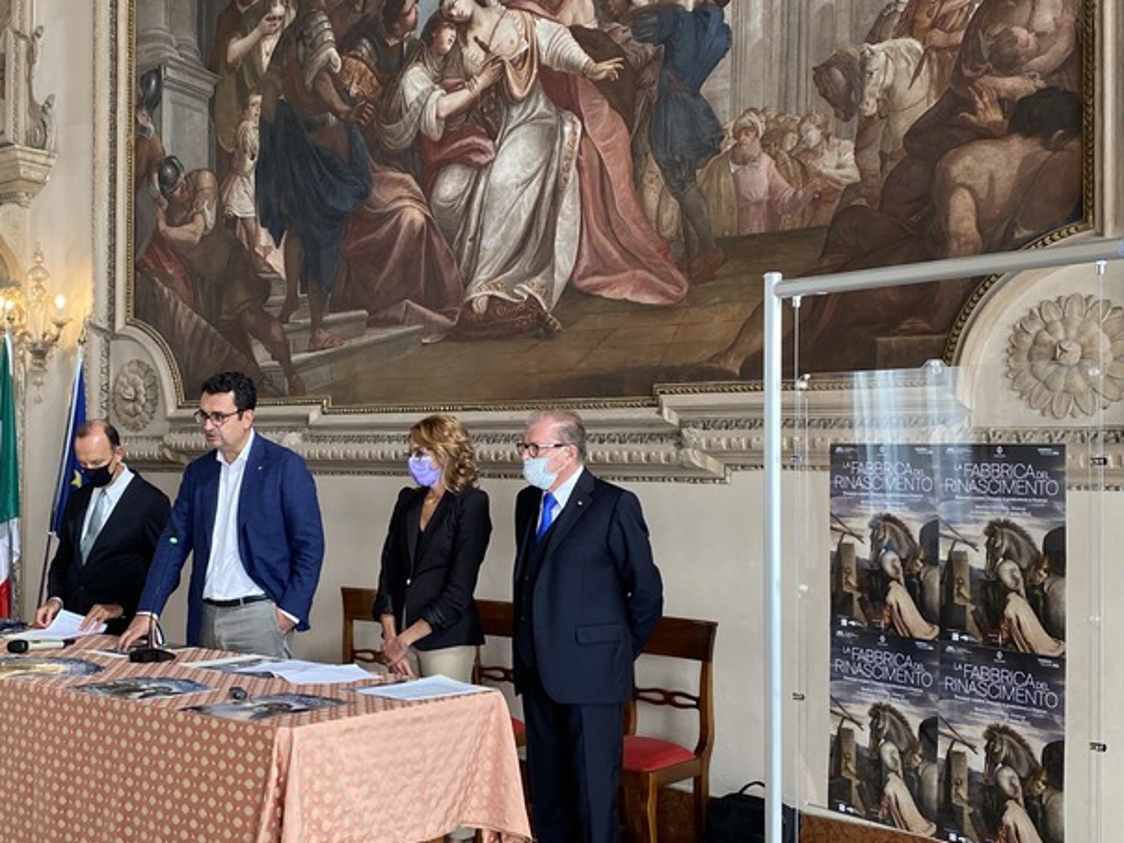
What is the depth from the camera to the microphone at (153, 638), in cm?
494.9
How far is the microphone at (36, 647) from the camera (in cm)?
532.8
